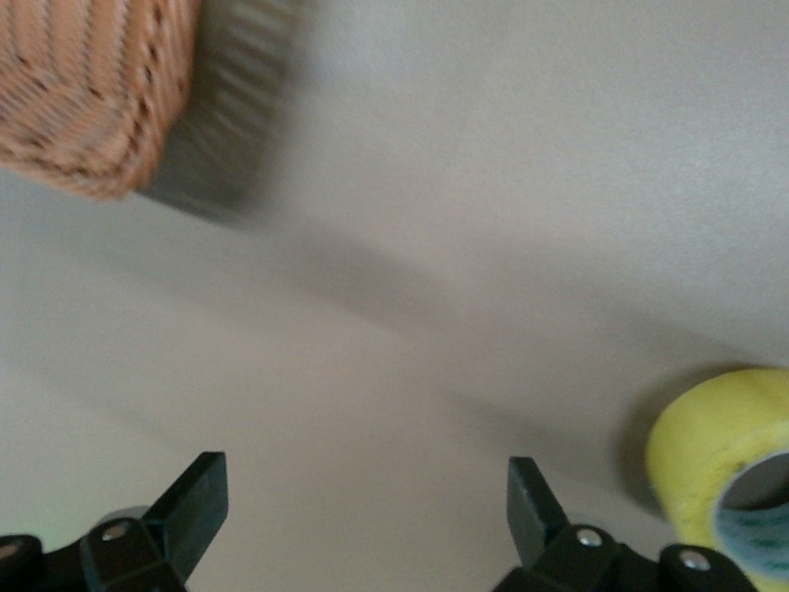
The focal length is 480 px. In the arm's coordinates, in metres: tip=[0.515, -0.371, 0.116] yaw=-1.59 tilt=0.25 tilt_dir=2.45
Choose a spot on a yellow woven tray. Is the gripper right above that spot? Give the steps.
Yellow woven tray: at (96, 70)
Spot straight below the gripper: (413, 349)
Gap right in the image ≈ -0.169 m
Gap up in the image ≈ 0.156 m
Image right, in the arm's axes = (cos(yaw), sin(yaw)) = (cos(-1.59), sin(-1.59)) = (-0.019, -1.000)
Image up, in the arm's axes = (-sin(yaw), cos(yaw)) = (1.000, -0.019)
Move = gap right × image right + gap up × image up = -0.169 × (-0.019, -1.000) + 0.156 × (1.000, -0.019) = (0.159, 0.166) m
Goal = tip + move = (0.515, -0.371) + (0.159, 0.166) = (0.674, -0.205) m
Distance to move = √(0.159² + 0.166²) = 0.230 m
Lined up (within 0.02 m)? 0.230 ≥ 0.02, so no
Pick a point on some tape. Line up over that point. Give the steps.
Tape: at (724, 431)
Spot straight below the gripper: (413, 349)
Gap right in the image ≈ 0.152 m
Gap up in the image ≈ -0.019 m
Image right, in the arm's axes = (cos(yaw), sin(yaw)) = (cos(-1.59), sin(-1.59)) = (-0.019, -1.000)
Image up, in the arm's axes = (-sin(yaw), cos(yaw)) = (1.000, -0.019)
Move = gap right × image right + gap up × image up = 0.152 × (-0.019, -1.000) + (-0.019) × (1.000, -0.019) = (-0.022, -0.152) m
Goal = tip + move = (0.515, -0.371) + (-0.022, -0.152) = (0.493, -0.523) m
Distance to move = √((-0.022)² + (-0.152)²) = 0.154 m
Lined up before the move (within 0.02 m)? 0.154 ≥ 0.02, so no
